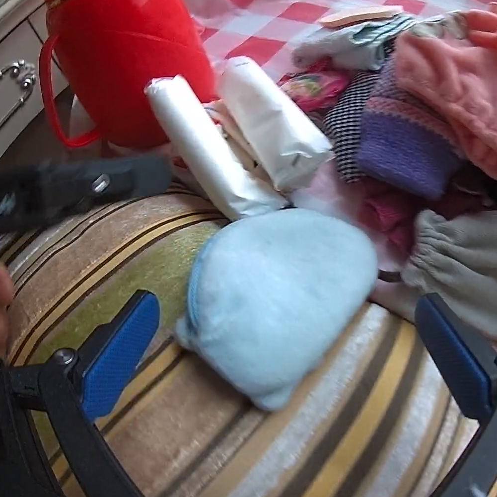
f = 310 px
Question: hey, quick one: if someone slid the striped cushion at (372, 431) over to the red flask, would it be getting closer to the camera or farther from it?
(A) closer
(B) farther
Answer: B

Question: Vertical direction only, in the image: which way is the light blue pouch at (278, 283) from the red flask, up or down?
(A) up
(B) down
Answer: B

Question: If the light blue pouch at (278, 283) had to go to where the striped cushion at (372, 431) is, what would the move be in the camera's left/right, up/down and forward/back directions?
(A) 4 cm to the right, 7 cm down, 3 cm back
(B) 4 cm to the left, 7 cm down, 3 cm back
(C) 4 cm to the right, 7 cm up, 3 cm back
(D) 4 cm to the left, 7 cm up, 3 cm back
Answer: A

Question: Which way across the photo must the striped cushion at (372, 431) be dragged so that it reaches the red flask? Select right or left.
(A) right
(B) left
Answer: B

